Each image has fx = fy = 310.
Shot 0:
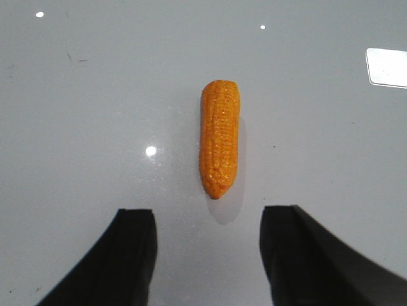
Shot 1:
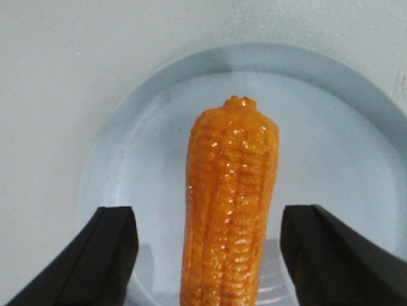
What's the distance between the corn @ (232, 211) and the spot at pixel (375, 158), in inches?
approx 3.4 inches
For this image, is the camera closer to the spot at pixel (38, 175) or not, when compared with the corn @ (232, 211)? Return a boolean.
False
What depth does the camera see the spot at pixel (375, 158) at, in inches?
6.4 inches.
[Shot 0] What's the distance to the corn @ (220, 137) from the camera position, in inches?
It's roughly 12.2 inches from the lens.
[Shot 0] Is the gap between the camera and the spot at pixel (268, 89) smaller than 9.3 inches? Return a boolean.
False
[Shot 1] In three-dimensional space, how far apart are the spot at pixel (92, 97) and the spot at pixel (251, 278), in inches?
About 5.1 inches apart.
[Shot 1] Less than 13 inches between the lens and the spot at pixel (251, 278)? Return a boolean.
True
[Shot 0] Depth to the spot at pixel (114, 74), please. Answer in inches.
Approximately 16.1 inches.
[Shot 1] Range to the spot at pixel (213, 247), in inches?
Estimated at 5.1 inches.
